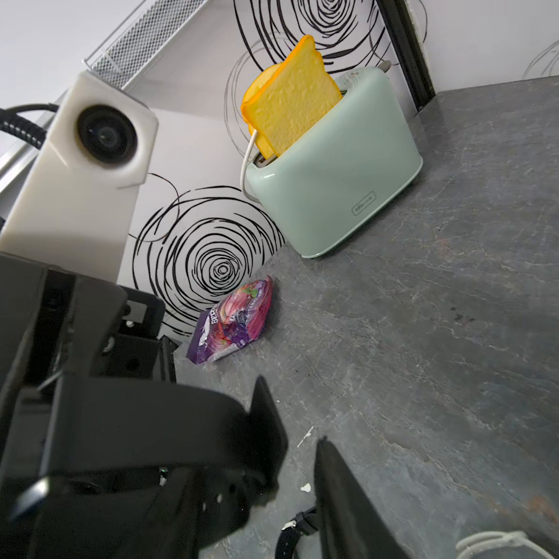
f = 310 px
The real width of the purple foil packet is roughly 0.077 meters.
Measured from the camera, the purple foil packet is 0.480 meters away.
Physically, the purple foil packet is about 0.161 meters in length.
